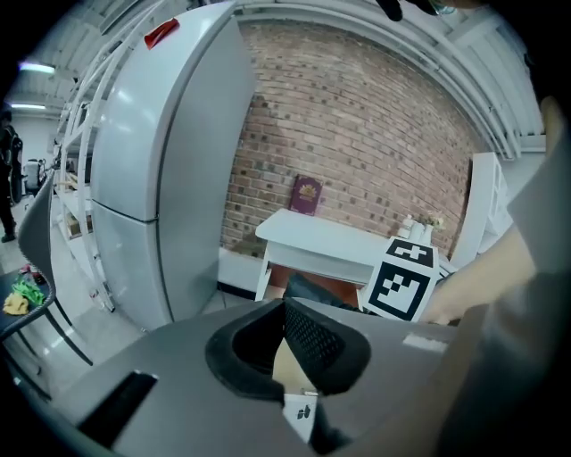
Is the surface at 239,162 or the surface at 273,218 the nearer one? Reply in plain English.
The nearer one is the surface at 273,218.

For this image, is the surface at 316,191 less than 400 millimeters away from the camera?
nope

Give the depth of the surface at 296,233 relative to the camera. Reply in plain English.
It's about 346 millimeters away.

